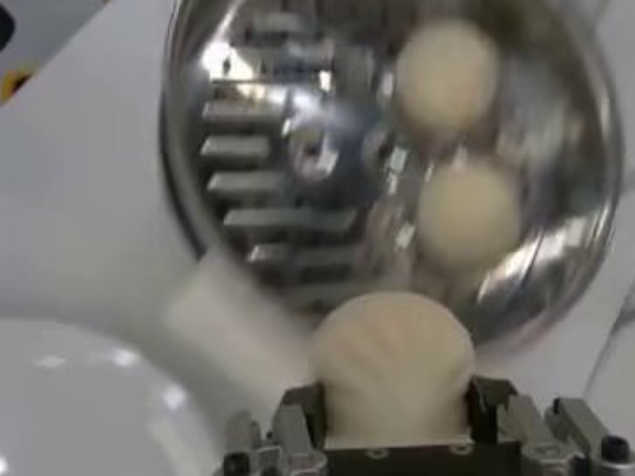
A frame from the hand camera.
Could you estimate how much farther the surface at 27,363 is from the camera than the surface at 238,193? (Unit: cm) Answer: 7.1 cm farther.
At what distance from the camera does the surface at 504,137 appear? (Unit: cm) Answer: I'd estimate 44.1 cm.
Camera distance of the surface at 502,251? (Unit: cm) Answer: That's 39.2 cm.
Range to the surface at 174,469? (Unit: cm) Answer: The surface at 174,469 sits about 46.6 cm away.
